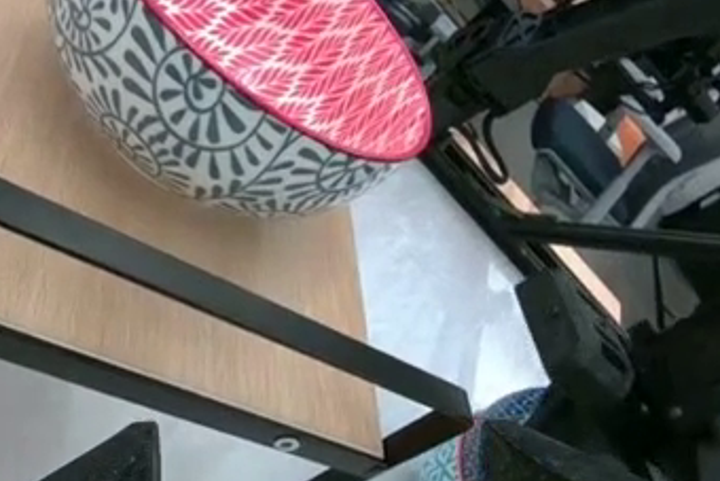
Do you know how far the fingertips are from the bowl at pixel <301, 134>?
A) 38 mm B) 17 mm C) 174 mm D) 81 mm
D
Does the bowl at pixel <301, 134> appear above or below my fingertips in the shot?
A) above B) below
A
